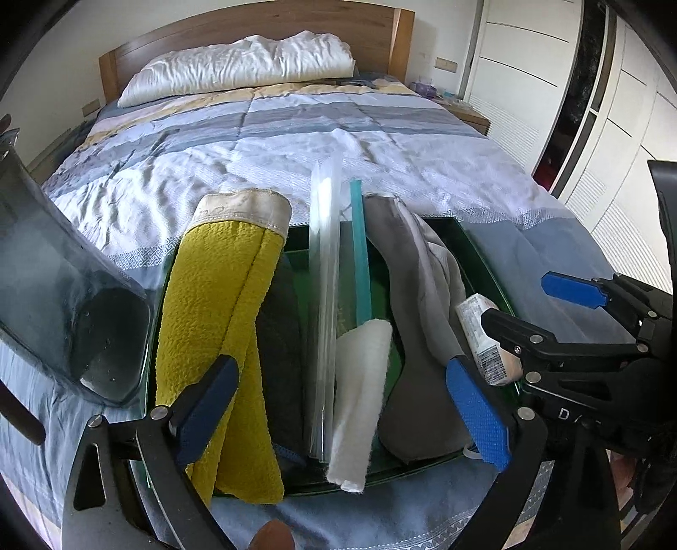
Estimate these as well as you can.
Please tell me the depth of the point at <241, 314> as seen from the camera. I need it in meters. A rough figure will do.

0.12

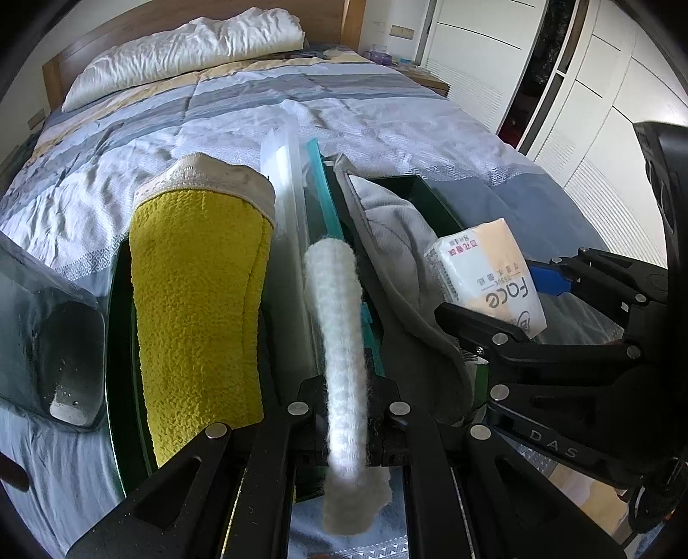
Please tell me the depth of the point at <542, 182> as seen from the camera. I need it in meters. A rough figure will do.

0.36

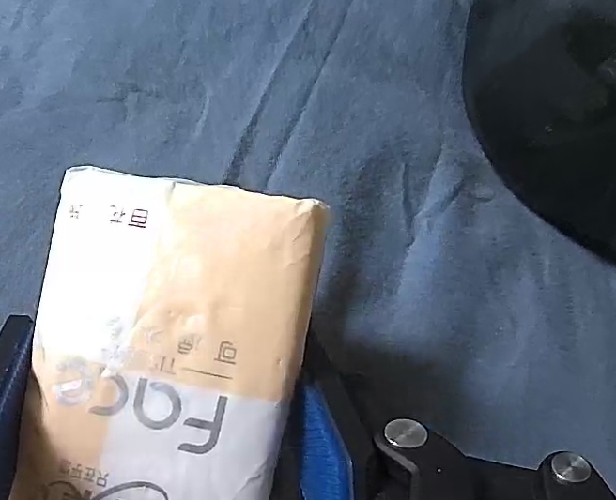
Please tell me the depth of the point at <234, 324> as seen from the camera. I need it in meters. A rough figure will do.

0.10

